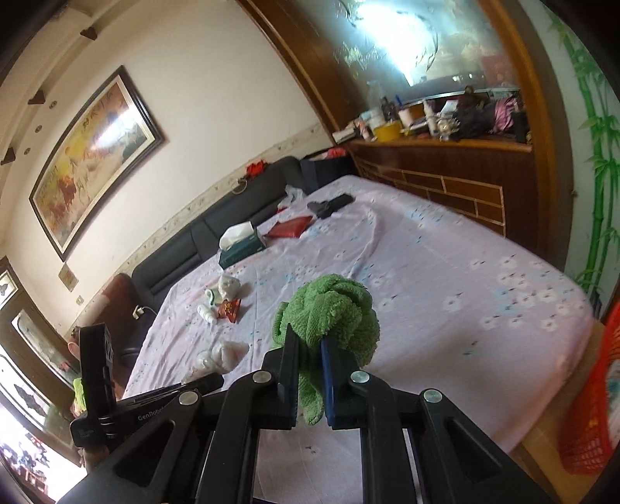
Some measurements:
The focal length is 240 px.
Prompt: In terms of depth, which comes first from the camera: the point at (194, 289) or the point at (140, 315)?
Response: The point at (194, 289).

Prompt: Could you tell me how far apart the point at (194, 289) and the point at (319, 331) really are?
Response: 0.76 meters.

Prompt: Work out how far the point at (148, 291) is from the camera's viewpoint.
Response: 1.76 meters.

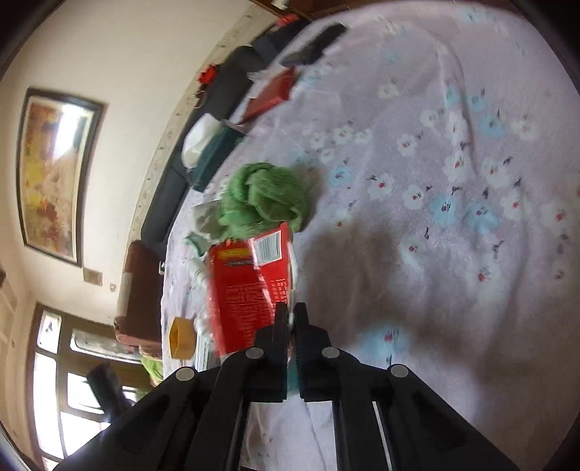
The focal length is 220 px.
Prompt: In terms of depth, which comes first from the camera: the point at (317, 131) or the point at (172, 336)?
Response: The point at (317, 131).

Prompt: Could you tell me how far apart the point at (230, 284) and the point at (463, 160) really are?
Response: 0.17 meters.

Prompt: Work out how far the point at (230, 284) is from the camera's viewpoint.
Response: 0.14 meters.

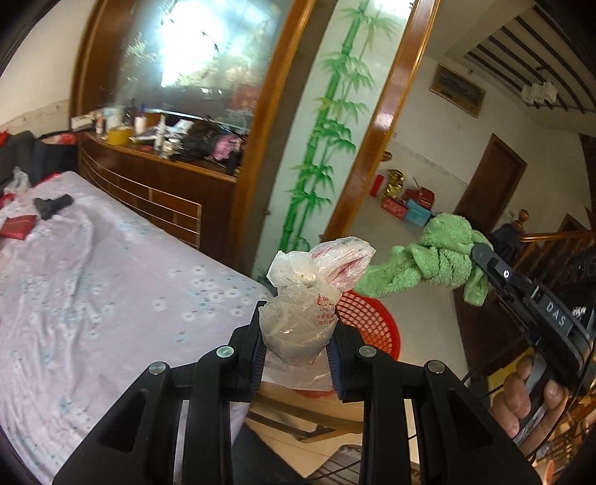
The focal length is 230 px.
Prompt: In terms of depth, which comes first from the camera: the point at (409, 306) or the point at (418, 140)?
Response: The point at (409, 306).

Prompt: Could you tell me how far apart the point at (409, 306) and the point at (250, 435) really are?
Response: 1.75 meters.

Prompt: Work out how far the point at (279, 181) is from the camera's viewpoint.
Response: 0.67 meters.

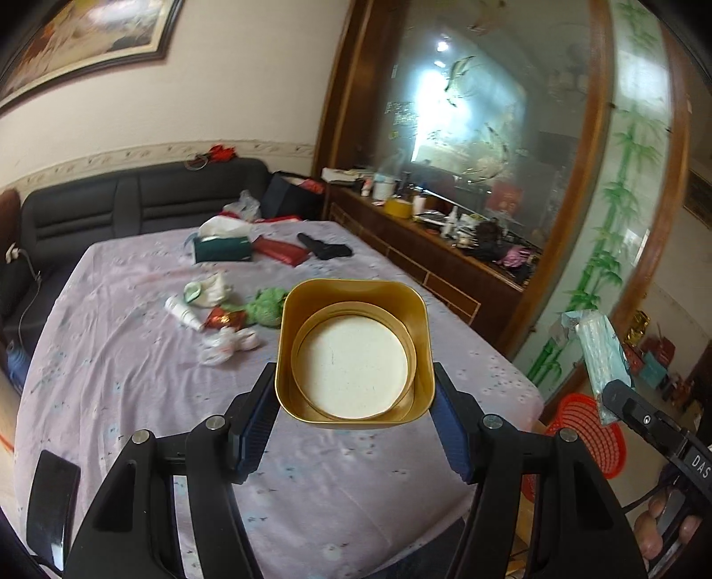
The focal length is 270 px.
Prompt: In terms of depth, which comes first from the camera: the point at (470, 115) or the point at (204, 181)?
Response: The point at (470, 115).

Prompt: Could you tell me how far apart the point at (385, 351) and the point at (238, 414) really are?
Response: 0.06 meters.

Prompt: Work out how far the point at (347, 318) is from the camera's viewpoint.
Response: 0.11 meters.

